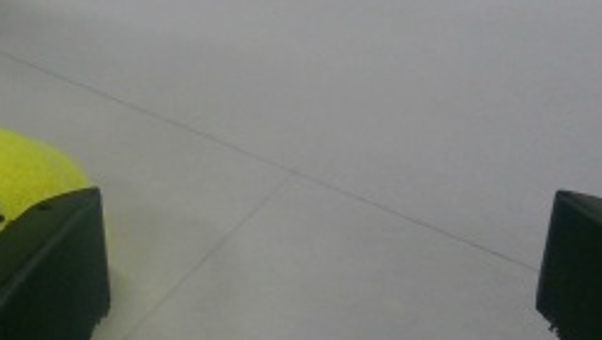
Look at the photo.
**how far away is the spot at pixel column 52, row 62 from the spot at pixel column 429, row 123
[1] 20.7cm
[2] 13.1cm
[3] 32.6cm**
[1] 20.7cm

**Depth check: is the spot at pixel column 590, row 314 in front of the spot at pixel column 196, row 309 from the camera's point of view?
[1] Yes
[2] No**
[1] Yes

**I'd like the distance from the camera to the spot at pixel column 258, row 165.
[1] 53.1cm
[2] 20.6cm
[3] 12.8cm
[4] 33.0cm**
[2] 20.6cm

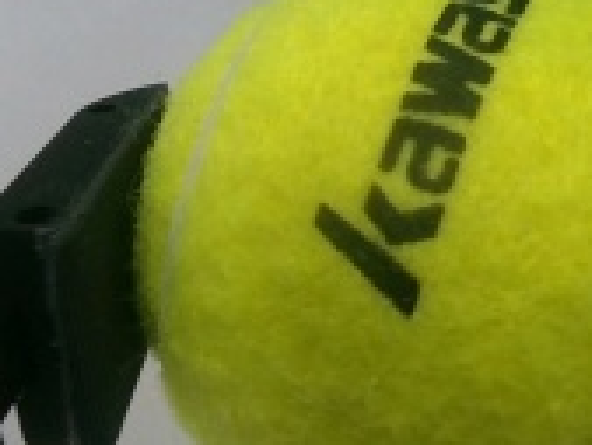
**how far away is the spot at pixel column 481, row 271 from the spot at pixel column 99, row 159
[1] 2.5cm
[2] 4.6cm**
[2] 4.6cm

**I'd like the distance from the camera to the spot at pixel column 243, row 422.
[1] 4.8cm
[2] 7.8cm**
[2] 7.8cm

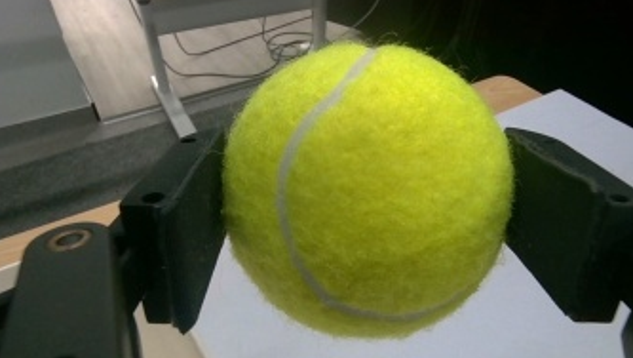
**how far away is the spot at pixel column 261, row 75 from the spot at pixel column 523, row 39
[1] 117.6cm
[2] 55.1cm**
[1] 117.6cm

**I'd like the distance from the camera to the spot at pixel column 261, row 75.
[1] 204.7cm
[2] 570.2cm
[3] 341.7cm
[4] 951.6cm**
[1] 204.7cm

